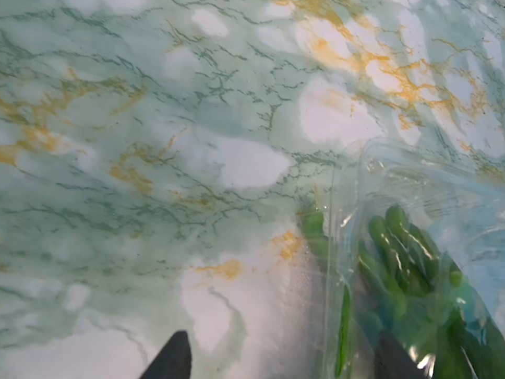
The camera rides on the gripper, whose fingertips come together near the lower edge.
1. Which way must you shift to be aligned with the container at (497, 236): left or right? Tell me briefly.
That's right.
2. The container at (497, 236): still ahead of the fingertips after they advance 0.07 meters in the direction they face?
yes
